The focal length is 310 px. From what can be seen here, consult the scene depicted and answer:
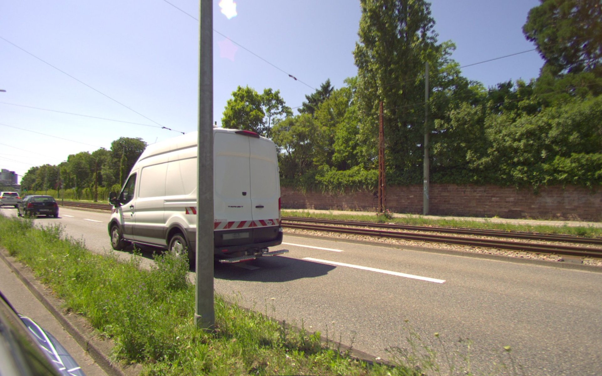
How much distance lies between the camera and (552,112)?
1734cm

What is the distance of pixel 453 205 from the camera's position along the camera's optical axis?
67.6ft

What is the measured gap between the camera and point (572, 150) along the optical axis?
55.4 ft

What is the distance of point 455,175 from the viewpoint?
2022 cm

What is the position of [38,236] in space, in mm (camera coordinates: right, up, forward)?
(-6378, -1191, 7742)

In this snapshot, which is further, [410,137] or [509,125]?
[410,137]

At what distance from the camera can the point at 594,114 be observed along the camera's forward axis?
1613cm

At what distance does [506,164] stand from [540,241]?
10789mm

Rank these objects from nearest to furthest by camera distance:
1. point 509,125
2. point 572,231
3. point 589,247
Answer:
point 589,247, point 572,231, point 509,125

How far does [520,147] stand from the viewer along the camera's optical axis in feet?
58.3

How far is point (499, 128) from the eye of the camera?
19.0 metres

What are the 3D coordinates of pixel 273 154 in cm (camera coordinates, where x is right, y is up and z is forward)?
(-41, 57, 566)

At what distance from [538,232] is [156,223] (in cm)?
1434

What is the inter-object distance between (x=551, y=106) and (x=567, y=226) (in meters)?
11.1

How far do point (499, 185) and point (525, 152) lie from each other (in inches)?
91.0

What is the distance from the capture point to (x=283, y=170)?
582 centimetres

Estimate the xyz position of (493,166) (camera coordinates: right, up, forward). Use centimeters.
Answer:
(1187, 121, 1887)

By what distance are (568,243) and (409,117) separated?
45.4 feet

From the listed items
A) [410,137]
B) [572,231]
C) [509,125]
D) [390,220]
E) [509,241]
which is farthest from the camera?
[410,137]

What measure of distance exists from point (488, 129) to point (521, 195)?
4273mm

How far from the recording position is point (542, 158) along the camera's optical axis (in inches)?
691

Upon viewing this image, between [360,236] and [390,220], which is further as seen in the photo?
[390,220]
